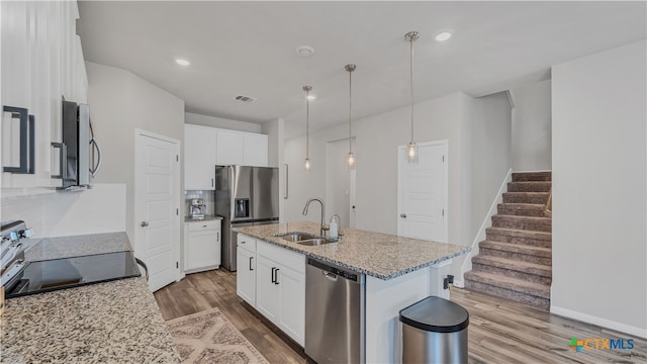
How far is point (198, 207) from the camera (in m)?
4.78
